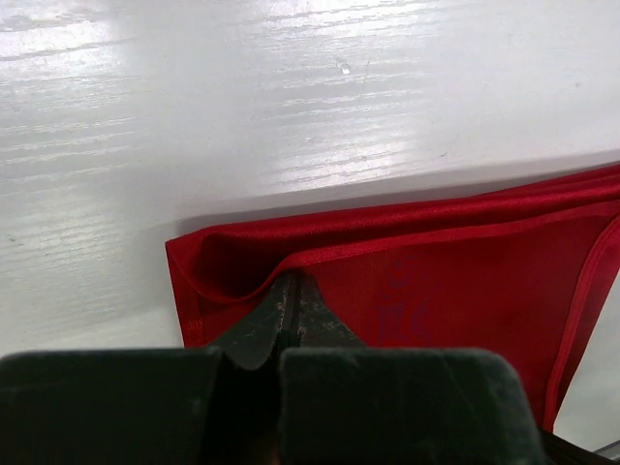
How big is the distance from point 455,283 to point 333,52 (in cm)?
12.1

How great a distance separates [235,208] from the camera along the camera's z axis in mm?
137

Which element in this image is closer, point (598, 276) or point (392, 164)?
point (392, 164)

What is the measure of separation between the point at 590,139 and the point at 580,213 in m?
0.035

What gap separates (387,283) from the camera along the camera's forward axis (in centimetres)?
17.0

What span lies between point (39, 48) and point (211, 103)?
46 mm

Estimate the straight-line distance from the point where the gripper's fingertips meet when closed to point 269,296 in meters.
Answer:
0.037

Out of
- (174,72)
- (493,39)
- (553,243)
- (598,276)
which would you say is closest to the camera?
(174,72)

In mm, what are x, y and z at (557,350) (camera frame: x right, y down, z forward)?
(160, 74, 246)

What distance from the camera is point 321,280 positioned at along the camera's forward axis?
0.517 ft

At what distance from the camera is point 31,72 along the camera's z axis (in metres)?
0.101

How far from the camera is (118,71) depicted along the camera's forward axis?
107mm

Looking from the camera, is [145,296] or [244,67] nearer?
[244,67]

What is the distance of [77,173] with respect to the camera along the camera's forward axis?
0.116m

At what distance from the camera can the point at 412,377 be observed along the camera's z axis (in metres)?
0.032

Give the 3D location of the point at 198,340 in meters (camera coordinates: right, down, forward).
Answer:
(-0.046, 0.041, 0.152)

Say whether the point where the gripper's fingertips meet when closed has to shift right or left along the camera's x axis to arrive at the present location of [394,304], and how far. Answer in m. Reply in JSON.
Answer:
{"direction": "right", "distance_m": 0.044}

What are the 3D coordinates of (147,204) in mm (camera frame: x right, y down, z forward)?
(-56, -11, 127)

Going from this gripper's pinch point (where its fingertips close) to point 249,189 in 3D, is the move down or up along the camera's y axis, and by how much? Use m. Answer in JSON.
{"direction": "up", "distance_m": 0.034}

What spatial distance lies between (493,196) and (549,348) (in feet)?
0.452

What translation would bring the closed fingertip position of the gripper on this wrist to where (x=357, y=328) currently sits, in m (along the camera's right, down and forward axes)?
(0.027, 0.027, 0.029)

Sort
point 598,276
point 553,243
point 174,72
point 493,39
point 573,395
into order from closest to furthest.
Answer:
1. point 174,72
2. point 493,39
3. point 553,243
4. point 598,276
5. point 573,395

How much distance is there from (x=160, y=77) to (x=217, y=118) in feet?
0.065

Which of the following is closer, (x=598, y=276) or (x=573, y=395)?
(x=598, y=276)

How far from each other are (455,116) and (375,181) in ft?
0.132

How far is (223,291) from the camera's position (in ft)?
0.472

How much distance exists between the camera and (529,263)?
0.195 metres
